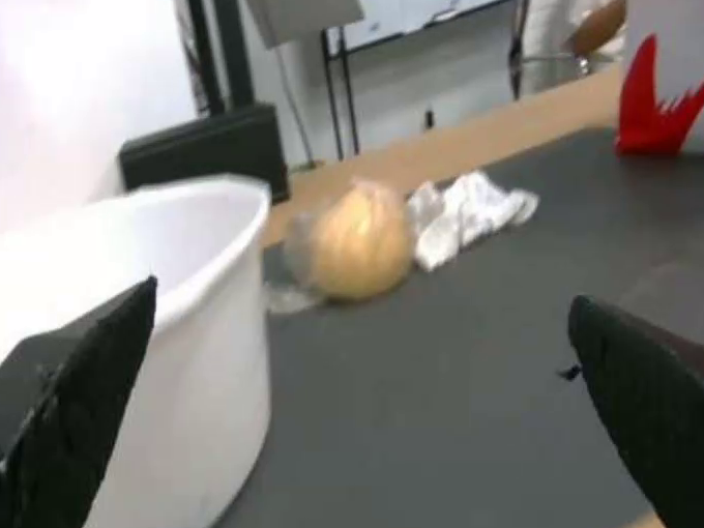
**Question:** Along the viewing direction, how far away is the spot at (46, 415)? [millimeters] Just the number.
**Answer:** 77

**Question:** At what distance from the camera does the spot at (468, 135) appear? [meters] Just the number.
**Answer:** 0.739

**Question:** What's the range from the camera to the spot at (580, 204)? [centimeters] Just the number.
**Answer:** 43.8

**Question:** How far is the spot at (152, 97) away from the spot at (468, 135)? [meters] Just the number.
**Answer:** 0.448

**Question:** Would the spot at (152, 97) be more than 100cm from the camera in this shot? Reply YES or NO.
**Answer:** NO

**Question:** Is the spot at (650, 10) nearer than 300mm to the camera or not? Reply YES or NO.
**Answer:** NO

